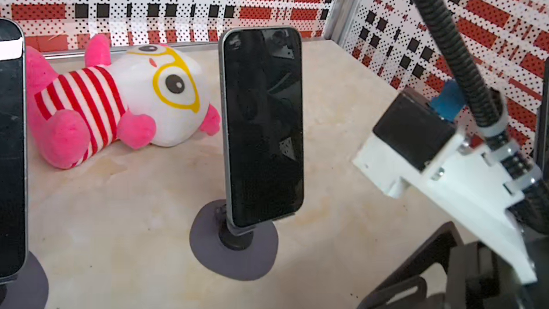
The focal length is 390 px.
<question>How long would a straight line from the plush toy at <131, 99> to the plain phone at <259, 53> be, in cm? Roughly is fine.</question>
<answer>about 16 centimetres</answer>
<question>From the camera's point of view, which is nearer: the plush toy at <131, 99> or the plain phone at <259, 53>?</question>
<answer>the plain phone</answer>
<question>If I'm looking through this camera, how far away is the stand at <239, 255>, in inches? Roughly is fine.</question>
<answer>about 14 inches</answer>
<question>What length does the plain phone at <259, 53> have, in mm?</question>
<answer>about 144 millimetres</answer>
